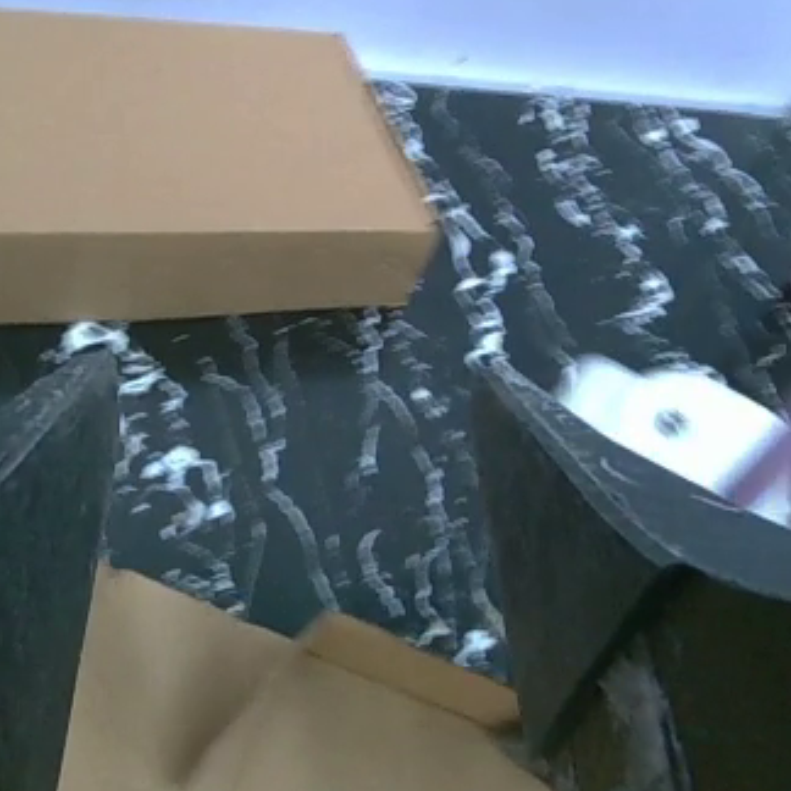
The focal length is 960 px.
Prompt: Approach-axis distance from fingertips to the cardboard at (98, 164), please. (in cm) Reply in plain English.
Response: Along the gripper's pointing direction, the cardboard at (98, 164) lies ahead of the fingertips by 25.6 centimetres.

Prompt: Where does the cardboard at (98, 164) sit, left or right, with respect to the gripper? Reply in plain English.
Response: To bring the tool in line with the cardboard at (98, 164), nudge it left.

